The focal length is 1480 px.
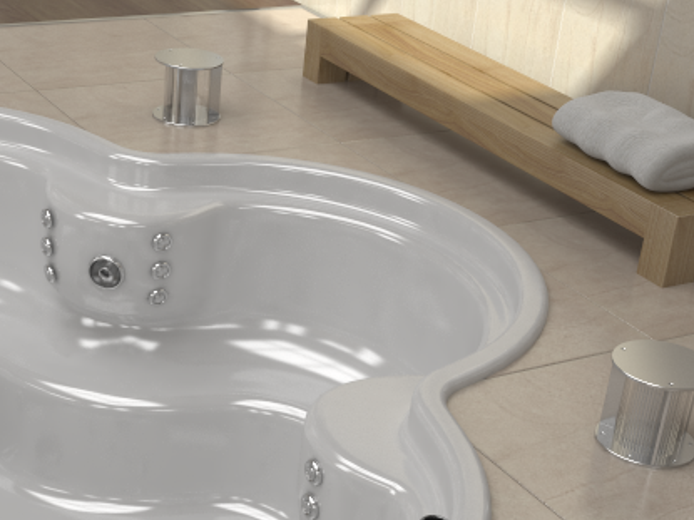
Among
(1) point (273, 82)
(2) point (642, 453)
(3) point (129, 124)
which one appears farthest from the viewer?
(1) point (273, 82)

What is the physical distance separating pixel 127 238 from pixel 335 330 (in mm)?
488

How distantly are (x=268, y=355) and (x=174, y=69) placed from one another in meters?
0.65

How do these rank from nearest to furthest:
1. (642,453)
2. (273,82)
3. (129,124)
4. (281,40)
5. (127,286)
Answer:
(642,453) → (127,286) → (129,124) → (273,82) → (281,40)

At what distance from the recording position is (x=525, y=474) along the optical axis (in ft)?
6.79

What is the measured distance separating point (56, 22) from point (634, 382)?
2244 mm

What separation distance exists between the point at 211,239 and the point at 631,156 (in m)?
0.84

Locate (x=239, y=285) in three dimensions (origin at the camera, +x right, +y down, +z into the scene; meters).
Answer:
(-0.22, 0.05, 3.10)

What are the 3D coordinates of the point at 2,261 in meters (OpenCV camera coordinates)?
(-0.75, 0.00, 3.22)

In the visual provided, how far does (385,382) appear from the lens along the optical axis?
2.38m

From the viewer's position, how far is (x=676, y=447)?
2154 mm

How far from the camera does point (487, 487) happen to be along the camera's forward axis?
200 cm

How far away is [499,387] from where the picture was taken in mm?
2300

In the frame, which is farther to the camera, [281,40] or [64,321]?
[281,40]

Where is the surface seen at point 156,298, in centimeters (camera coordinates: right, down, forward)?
(-38, 8, 296)

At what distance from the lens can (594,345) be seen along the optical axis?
8.11 feet

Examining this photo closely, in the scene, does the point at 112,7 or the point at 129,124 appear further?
the point at 112,7

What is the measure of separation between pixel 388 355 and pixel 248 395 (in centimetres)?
30

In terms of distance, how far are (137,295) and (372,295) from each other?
0.47 m

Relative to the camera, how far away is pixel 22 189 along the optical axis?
313cm

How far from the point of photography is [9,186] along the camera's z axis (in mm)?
3143

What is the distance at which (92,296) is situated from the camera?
2960 mm

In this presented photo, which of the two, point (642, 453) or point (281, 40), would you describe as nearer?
point (642, 453)
